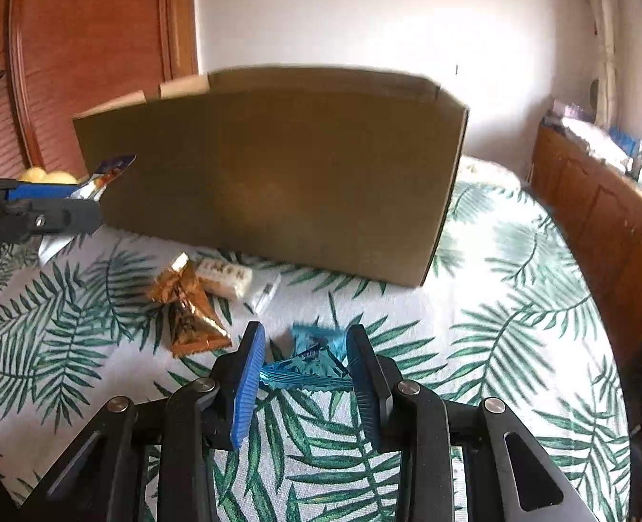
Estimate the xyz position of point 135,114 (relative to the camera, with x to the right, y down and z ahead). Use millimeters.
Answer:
(-124, -99, 151)

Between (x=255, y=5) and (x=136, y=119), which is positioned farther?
(x=255, y=5)

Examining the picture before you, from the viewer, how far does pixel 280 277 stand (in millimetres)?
200

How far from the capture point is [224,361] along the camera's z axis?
0.088m

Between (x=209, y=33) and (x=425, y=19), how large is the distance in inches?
60.44

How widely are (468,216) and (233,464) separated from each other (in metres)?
0.287

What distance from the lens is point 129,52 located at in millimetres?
704

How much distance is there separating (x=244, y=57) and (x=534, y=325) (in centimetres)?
225.1

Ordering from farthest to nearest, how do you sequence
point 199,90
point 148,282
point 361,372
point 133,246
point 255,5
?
point 255,5, point 199,90, point 133,246, point 148,282, point 361,372

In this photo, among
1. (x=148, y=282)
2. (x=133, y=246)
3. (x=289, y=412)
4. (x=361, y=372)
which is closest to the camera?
(x=361, y=372)

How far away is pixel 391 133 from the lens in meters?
0.131

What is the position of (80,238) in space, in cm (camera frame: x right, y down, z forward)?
(-25.3, -2.2, 23.1)

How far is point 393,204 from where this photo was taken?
157mm

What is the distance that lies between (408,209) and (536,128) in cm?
215.3

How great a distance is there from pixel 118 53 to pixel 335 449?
1.231m

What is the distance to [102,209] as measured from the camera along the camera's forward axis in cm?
23.1

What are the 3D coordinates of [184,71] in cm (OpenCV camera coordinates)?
(-97.1, -137.4, 162.1)

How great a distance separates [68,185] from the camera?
0.473ft

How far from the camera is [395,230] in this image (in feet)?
0.549

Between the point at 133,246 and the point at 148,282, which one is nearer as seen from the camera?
the point at 148,282

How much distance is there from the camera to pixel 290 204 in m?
0.174

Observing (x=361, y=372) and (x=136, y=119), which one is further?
(x=136, y=119)

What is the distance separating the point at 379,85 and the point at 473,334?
29.2 cm
